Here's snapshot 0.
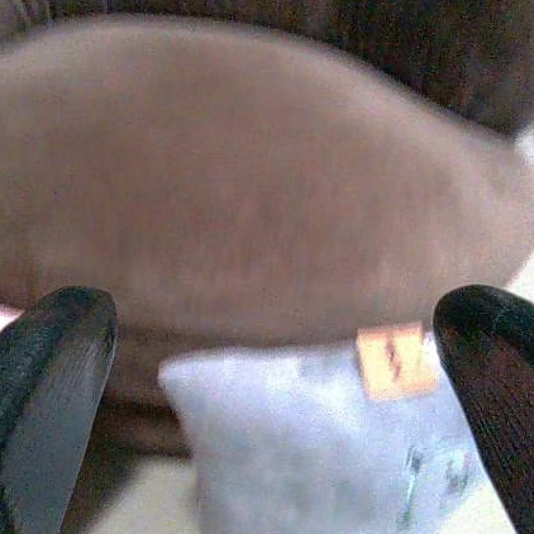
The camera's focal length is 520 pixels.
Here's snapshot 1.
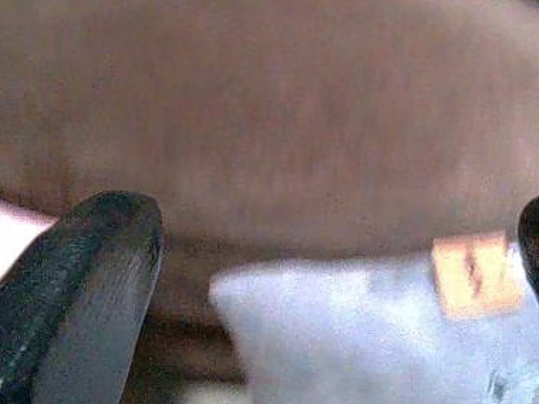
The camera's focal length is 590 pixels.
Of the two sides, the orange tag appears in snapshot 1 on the right.
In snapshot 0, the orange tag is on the right.
